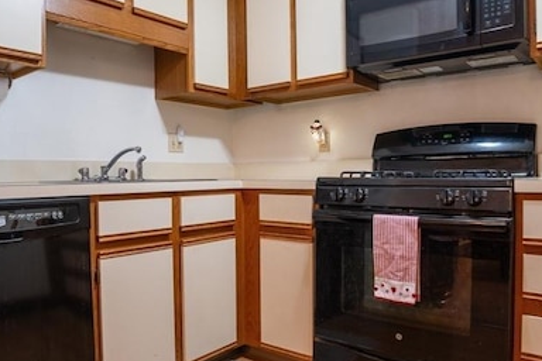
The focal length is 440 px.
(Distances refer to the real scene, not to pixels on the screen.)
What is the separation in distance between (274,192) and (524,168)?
3.55ft

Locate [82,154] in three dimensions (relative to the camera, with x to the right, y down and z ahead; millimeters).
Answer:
(-917, -126, 2139)

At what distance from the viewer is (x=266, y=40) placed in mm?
2421

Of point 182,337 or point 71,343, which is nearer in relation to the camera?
point 71,343

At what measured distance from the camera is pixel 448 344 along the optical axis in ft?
5.24

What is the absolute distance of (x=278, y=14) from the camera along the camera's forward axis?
2.36 metres

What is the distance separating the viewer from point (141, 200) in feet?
5.83

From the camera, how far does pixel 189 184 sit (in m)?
1.97

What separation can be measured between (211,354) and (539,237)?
1470 millimetres

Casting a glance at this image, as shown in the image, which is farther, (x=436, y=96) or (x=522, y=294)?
(x=436, y=96)

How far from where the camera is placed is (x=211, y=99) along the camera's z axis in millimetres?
2566

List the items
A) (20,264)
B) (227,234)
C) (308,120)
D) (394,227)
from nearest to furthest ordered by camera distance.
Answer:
(20,264) → (394,227) → (227,234) → (308,120)

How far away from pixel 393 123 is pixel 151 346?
1.57 meters

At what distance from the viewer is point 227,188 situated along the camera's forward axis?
2.16 metres

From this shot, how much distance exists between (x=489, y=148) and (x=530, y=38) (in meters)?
0.47

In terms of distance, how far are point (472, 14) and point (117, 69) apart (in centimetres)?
169

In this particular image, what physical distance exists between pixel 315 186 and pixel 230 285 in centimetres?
68

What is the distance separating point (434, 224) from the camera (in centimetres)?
162

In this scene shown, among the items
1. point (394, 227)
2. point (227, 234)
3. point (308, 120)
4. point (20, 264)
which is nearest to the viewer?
point (20, 264)

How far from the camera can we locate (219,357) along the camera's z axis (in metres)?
2.22

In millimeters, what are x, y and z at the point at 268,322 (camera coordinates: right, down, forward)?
(-12, 695, 2154)

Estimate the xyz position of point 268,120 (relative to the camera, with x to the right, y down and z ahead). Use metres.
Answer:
(-0.01, -0.37, 2.76)
